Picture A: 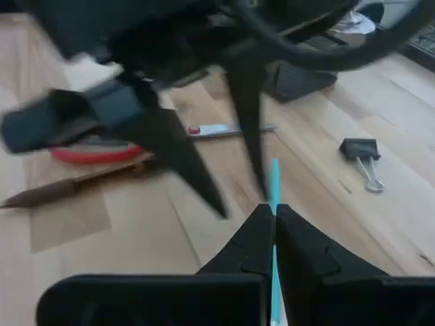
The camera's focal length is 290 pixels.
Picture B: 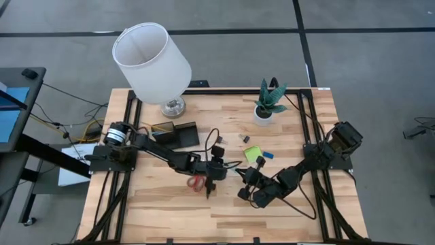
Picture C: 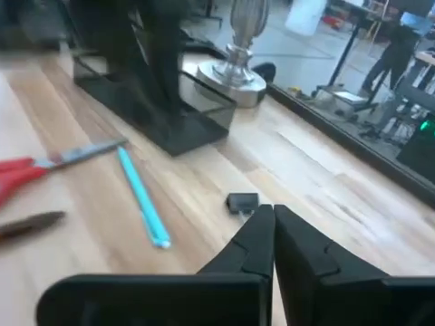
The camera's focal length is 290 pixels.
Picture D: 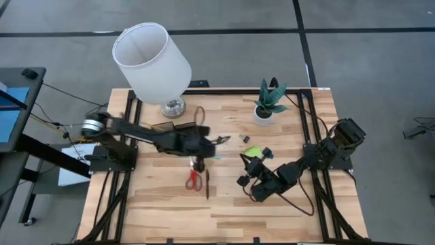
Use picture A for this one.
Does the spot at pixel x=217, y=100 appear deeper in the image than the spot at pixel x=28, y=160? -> Yes
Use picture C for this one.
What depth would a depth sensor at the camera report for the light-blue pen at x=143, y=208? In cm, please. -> 27.3 centimetres
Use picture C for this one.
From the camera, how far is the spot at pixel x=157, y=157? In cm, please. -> 34.1 centimetres
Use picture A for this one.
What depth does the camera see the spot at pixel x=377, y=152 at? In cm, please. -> 26.5 centimetres
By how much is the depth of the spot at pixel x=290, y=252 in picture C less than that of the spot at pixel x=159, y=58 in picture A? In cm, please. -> 6.5 centimetres
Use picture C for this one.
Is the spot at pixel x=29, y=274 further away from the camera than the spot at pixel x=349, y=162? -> No
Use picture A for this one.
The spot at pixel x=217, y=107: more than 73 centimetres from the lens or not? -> No
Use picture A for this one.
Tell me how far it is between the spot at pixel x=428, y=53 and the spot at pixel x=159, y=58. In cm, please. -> 48.5 centimetres
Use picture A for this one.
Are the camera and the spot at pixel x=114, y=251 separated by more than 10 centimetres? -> Yes
